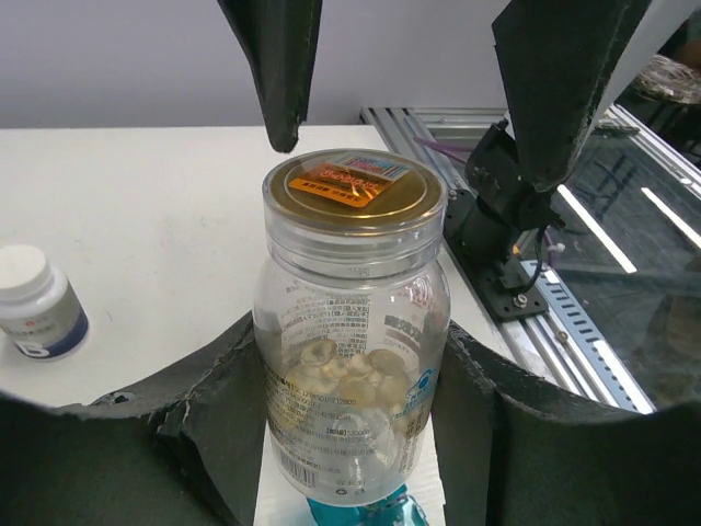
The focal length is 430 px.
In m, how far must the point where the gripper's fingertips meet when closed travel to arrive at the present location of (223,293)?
0.277

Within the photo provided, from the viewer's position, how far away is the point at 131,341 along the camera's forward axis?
0.353 metres

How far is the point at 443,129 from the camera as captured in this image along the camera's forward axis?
2.232ft

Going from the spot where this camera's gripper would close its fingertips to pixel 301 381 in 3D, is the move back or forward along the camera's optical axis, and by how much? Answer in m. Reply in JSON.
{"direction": "back", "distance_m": 0.050}

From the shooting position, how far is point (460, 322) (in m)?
0.431

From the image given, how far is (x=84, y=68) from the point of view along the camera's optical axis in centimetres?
51.1

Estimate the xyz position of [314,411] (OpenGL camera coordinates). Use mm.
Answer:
(-9, -34, -103)

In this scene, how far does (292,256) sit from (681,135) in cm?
254.6

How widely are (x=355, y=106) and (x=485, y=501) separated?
663 mm

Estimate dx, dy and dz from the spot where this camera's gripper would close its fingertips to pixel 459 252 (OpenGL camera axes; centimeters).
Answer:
(12.3, 3.5, -33.7)

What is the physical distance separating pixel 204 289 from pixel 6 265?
0.151 metres

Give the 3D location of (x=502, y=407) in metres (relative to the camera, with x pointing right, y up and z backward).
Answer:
(0.025, -0.024, -0.072)

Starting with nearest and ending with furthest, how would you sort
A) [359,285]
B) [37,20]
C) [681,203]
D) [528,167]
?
[359,285] → [528,167] → [37,20] → [681,203]

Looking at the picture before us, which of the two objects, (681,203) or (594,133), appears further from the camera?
(594,133)

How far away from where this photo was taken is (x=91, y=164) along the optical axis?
478 millimetres

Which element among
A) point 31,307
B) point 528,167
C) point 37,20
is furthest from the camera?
point 37,20

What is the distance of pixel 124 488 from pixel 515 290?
45.8cm

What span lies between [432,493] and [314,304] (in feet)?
0.946

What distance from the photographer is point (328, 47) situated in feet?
1.927

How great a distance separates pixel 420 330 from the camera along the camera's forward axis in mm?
97

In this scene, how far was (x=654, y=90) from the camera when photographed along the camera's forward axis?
4.763 ft

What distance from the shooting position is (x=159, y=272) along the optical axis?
402mm

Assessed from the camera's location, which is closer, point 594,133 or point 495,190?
point 495,190

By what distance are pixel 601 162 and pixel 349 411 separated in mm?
762

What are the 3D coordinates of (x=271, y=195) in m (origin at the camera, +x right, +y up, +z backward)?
(-0.016, 0.014, -0.085)

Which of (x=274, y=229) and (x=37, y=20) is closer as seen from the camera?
(x=274, y=229)

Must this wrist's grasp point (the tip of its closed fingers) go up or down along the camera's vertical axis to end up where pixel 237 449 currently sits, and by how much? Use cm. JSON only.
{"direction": "down", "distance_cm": 2.4}
